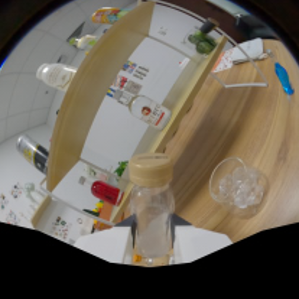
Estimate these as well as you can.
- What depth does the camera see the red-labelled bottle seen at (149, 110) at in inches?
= 7.3
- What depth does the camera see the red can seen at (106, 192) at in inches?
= 9.2
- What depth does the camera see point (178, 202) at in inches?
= 12.9
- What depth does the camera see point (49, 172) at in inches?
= 7.5
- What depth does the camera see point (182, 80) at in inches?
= 10.1
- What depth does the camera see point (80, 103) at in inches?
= 8.0
